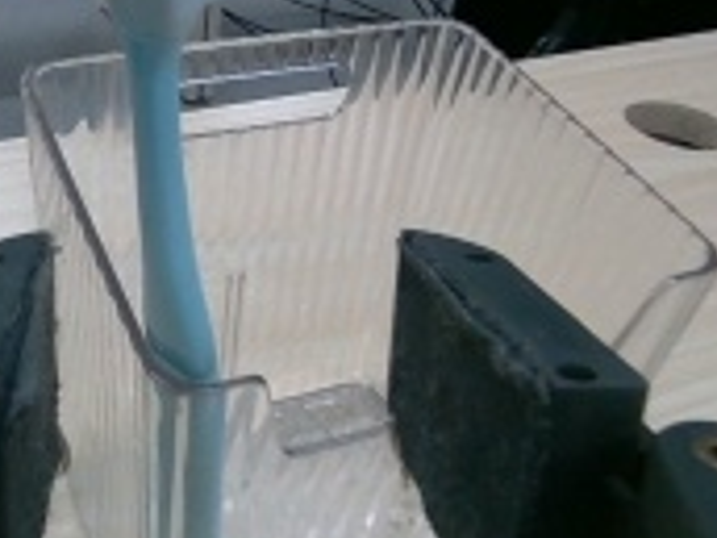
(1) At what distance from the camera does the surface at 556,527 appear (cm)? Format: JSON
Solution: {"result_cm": 8.3}
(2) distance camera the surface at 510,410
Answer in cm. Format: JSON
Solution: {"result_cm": 8.4}
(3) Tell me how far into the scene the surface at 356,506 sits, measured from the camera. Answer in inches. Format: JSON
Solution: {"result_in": 6.6}
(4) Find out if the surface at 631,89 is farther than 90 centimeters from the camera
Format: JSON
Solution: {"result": false}
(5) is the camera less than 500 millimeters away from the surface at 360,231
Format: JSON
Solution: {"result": true}
